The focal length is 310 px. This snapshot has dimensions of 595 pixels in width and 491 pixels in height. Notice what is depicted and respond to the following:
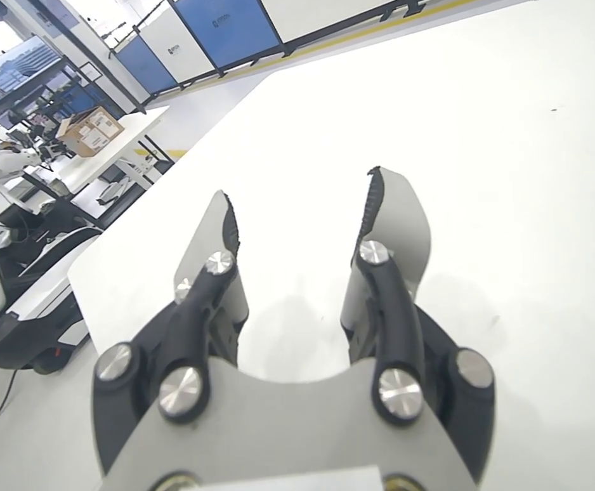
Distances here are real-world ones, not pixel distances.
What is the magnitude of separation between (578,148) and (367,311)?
212 millimetres

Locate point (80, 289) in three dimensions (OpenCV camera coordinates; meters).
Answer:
(-0.304, 0.059, 0.416)

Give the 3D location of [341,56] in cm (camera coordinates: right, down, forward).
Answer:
(8.0, -33.2, 45.5)

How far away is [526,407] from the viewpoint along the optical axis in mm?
137

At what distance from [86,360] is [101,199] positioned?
1.435 meters

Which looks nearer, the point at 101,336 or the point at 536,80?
the point at 536,80

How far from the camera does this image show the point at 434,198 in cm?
21.7

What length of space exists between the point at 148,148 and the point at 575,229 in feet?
8.118

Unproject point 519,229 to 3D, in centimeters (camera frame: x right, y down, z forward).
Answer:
(13.8, -1.1, 17.5)

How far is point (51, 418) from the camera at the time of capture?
147.1 centimetres

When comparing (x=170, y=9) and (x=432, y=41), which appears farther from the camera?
(x=170, y=9)

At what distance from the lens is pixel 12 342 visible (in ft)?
4.656

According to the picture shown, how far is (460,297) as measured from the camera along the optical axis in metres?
0.172

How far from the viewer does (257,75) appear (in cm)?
253.1

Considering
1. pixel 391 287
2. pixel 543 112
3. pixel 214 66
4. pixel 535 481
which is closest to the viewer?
pixel 391 287

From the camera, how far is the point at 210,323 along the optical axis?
8.1 centimetres

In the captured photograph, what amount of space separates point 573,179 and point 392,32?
2.117 metres

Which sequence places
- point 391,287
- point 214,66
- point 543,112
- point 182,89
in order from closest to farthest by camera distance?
point 391,287 → point 543,112 → point 214,66 → point 182,89

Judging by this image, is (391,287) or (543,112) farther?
(543,112)

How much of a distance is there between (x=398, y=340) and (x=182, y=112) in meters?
3.606

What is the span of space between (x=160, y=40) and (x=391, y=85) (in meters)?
4.062

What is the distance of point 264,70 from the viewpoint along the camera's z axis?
250.8cm

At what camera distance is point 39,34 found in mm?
2949
